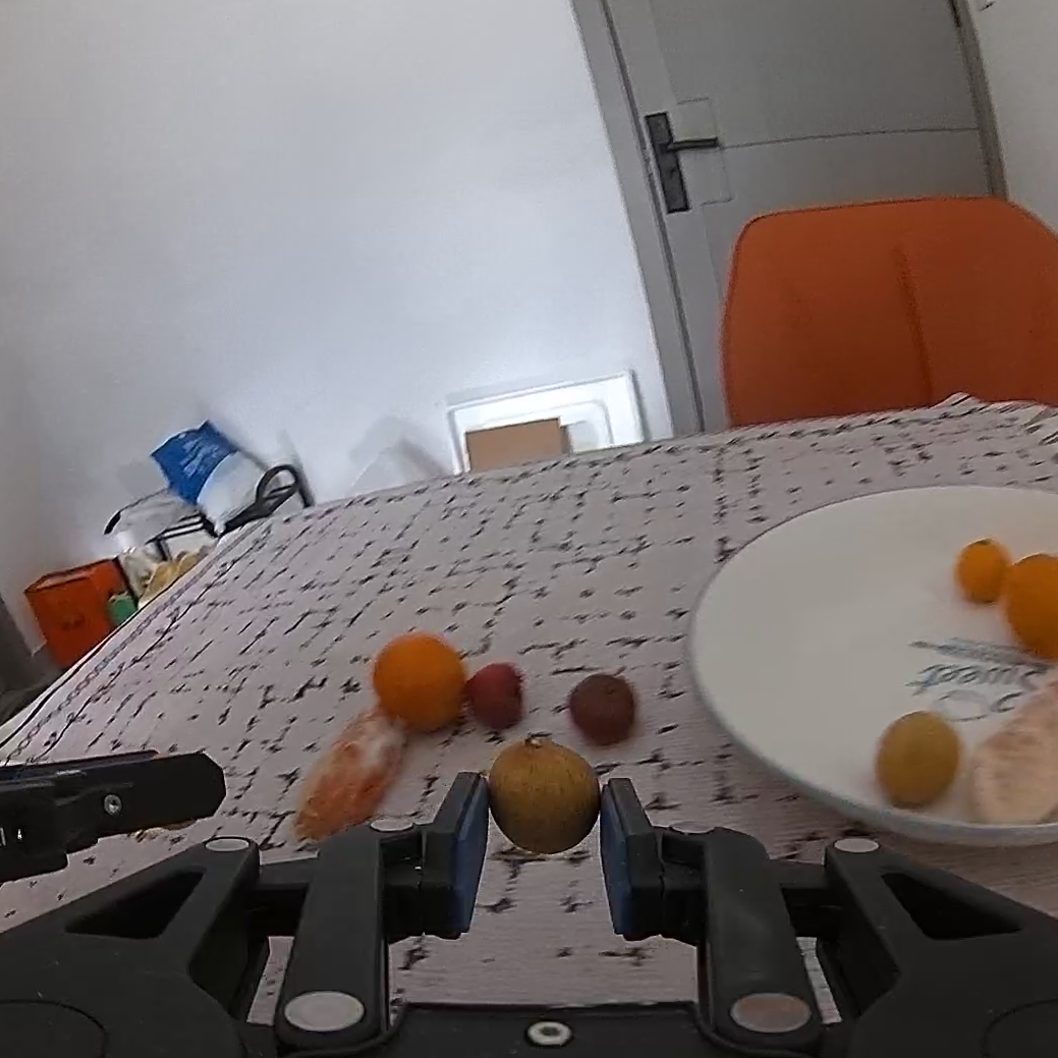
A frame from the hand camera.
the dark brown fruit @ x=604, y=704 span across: 2.4 centimetres
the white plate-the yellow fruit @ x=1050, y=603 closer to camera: The yellow fruit
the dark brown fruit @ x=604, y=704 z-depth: 27.2 centimetres
